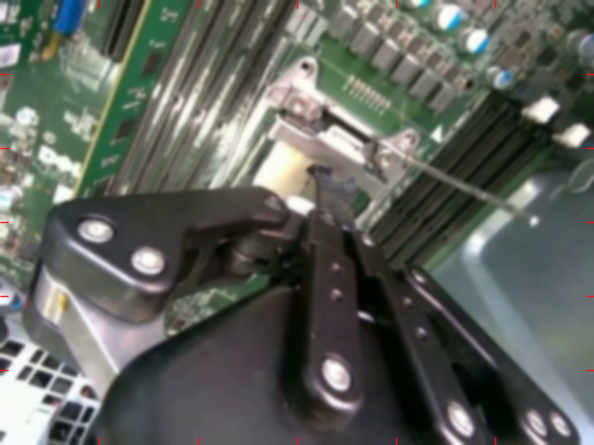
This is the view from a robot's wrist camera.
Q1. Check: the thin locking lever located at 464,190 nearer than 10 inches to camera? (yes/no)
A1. yes

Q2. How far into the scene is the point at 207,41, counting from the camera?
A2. 5.6 inches

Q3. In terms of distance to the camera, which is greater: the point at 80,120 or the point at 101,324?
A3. the point at 80,120

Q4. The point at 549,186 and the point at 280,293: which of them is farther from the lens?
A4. the point at 549,186

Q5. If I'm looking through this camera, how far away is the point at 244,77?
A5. 5.9 inches

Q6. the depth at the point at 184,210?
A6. 3.5 inches

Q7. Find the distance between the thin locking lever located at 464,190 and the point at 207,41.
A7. 5.2 inches

